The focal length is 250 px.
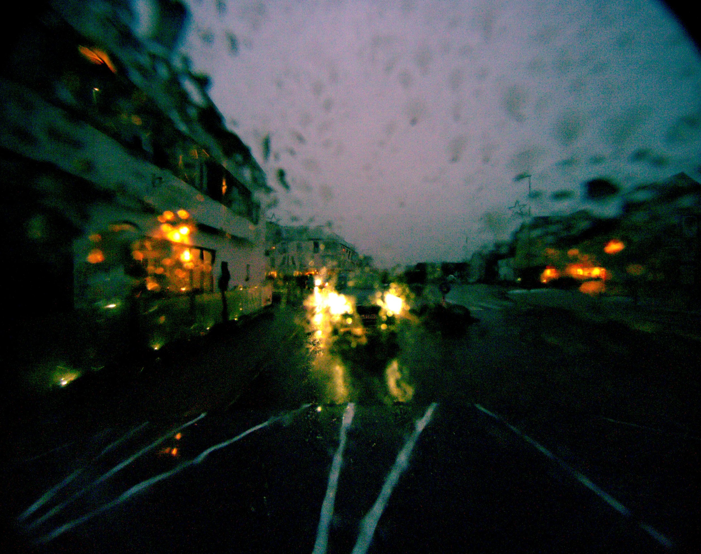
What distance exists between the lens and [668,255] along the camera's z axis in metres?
26.7

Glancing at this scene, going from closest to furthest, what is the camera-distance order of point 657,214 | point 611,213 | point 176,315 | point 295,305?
1. point 176,315
2. point 295,305
3. point 657,214
4. point 611,213

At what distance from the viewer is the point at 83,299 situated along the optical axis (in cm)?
503

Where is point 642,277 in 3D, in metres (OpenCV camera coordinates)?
(32.17, -0.20, 27.28)

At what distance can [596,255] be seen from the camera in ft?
97.5

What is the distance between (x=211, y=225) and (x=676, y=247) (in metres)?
44.3

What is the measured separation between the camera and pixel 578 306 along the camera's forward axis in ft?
35.7

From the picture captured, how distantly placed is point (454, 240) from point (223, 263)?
9.53 m

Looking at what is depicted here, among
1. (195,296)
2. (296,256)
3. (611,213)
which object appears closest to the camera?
(195,296)

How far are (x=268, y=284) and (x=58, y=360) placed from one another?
14.5m

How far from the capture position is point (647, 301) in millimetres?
11754

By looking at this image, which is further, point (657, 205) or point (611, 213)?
point (611, 213)

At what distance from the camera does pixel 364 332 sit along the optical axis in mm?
6173

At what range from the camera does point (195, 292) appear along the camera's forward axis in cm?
981

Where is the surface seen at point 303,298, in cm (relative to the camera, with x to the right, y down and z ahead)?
(-323, 124, 1627)

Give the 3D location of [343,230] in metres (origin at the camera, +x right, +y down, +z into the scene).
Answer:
(-2.78, -15.45, 77.13)

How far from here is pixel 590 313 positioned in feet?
28.5

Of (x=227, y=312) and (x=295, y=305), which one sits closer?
(x=227, y=312)

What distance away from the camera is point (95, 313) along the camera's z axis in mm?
5295

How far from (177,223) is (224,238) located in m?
3.36

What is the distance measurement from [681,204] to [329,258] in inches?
1890

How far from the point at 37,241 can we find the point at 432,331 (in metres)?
9.00

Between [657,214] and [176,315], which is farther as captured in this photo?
[657,214]
